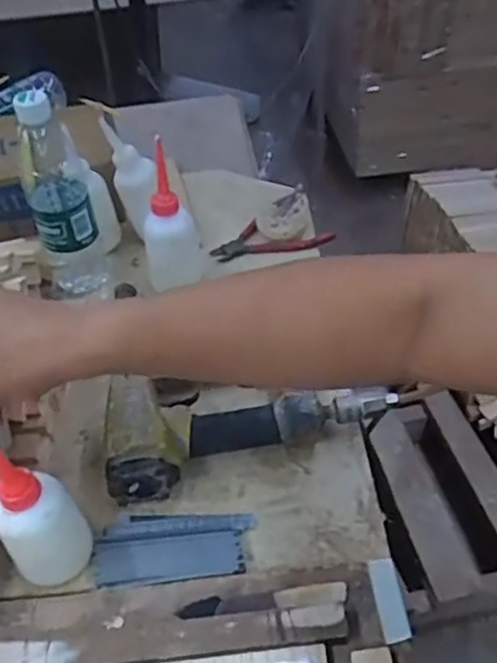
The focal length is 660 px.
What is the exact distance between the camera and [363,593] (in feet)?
1.649

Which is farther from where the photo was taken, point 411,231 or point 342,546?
point 411,231

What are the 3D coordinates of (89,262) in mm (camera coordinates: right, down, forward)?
(-195, -84, 808)

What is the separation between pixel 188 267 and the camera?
0.745 m

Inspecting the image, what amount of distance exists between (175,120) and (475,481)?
850mm

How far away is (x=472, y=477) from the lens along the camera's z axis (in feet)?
4.125

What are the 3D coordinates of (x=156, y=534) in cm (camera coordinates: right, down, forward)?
(-7.6, 16.8, 53.9)

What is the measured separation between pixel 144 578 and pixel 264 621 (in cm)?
10.4

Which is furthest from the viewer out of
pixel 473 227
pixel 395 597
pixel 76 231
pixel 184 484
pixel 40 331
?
pixel 473 227

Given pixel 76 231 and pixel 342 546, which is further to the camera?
pixel 76 231

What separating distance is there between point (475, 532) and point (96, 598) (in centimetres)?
88.7

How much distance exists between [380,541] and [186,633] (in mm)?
175

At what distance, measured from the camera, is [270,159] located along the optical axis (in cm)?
237.4

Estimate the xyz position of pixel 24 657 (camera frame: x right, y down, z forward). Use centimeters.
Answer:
(-16.2, 23.6, 46.6)

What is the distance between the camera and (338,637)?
46.6cm

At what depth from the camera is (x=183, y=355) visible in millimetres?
432

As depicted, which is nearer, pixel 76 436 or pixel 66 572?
pixel 66 572

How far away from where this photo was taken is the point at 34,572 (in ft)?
1.689

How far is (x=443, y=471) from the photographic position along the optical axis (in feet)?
4.208

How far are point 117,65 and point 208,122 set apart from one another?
50.4cm

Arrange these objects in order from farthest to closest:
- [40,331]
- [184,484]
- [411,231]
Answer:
1. [411,231]
2. [184,484]
3. [40,331]

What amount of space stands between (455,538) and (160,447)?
823 mm

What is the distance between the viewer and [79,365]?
1.422 ft
